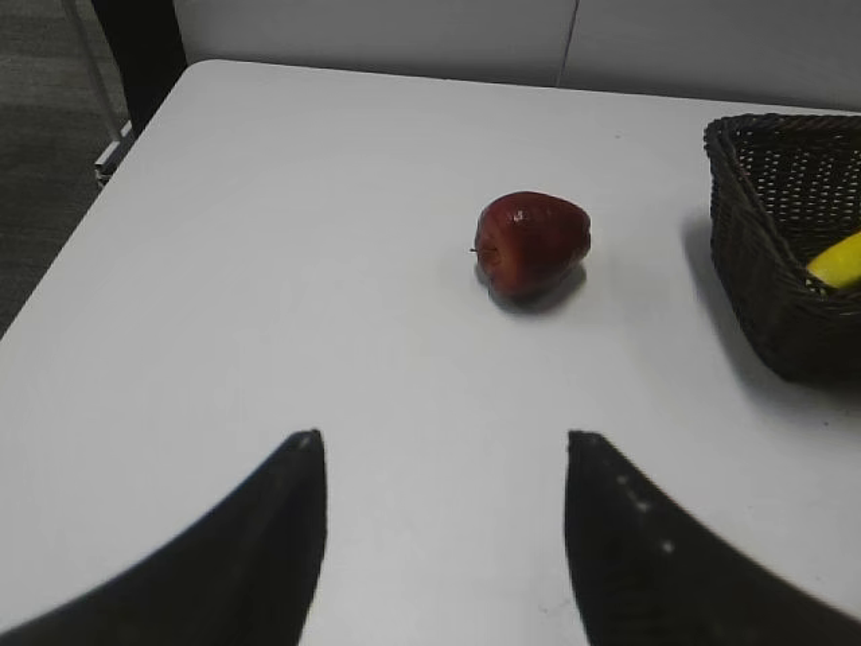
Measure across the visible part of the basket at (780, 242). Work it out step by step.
Physical span ≈ 19.0 cm
Opposite edges: (782, 115), (782, 377)
Span in pixels = 377 - 115 = 262 px
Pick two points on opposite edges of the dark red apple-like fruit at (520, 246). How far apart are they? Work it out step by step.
Physical span ≈ 7.8 cm
Opposite edges: (476, 238), (581, 259)
Span in pixels = sqrt((581 - 476)^2 + (259 - 238)^2) = 107 px
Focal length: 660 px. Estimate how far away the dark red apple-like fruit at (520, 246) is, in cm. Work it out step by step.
Distance = focal length * physical span / span in pixels = 660 * 7.8 / 107 = 48.1 cm
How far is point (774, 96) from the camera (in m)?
0.707
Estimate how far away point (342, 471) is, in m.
0.391
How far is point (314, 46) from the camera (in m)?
0.719
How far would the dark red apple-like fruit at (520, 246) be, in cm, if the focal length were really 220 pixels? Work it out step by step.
Distance = focal length * physical span / span in pixels = 220 * 7.8 / 107 = 16.0 cm
